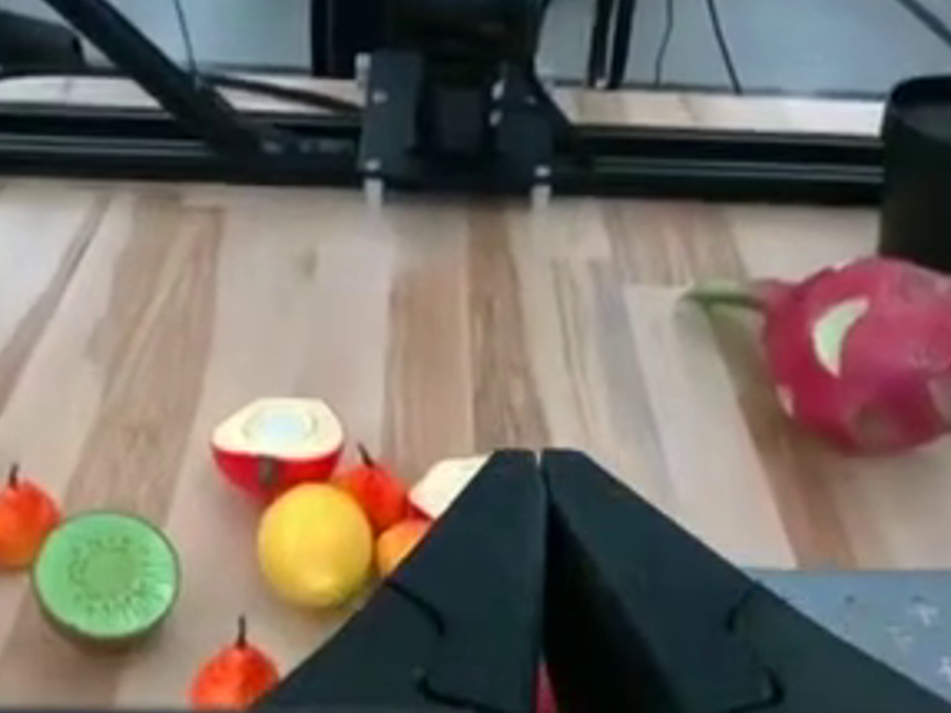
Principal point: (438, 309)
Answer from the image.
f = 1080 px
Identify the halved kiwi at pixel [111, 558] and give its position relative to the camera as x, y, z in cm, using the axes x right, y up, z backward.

(-11.8, -9.1, -38.8)

